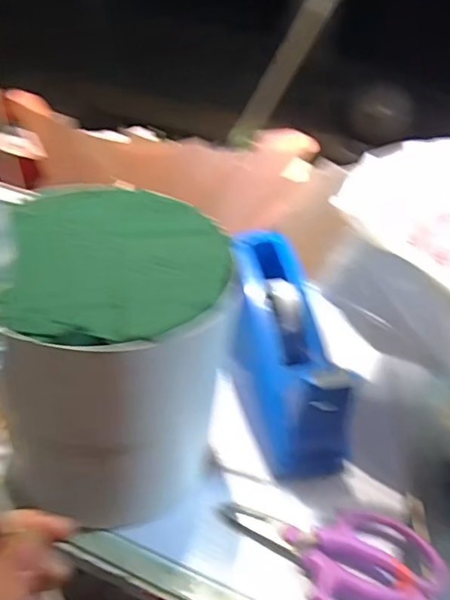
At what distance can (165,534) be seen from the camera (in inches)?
15.36

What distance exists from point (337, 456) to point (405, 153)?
72.5 centimetres

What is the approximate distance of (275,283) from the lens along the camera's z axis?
0.472 m

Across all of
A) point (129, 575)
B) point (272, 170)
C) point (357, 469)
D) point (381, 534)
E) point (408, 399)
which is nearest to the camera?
point (129, 575)

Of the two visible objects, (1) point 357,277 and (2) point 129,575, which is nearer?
(2) point 129,575

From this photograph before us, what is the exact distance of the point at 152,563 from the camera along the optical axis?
37.3 centimetres

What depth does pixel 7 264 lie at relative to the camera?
0.642 feet

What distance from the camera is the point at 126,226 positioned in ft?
1.125

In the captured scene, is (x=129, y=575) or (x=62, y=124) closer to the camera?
(x=129, y=575)

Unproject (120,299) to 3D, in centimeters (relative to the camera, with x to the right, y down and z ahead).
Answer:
(-5.8, 0.0, 29.3)

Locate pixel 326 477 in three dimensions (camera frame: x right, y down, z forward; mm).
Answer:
(85, 148, 440)

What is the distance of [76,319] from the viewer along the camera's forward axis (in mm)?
276

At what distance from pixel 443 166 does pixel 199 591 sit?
34.68 inches

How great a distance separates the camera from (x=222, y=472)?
0.426 metres

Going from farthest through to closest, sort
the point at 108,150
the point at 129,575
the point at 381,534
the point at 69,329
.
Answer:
the point at 108,150, the point at 381,534, the point at 129,575, the point at 69,329

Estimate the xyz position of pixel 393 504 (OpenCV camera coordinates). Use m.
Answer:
(0.134, 0.163, 0.424)

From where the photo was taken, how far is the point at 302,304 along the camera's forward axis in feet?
1.538

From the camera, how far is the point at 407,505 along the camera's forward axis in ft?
1.391

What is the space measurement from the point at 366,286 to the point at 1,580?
0.318m

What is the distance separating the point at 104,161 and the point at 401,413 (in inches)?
23.84

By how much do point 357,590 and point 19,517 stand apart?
0.257 meters

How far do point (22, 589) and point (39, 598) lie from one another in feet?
0.047

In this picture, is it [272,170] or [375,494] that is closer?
[375,494]
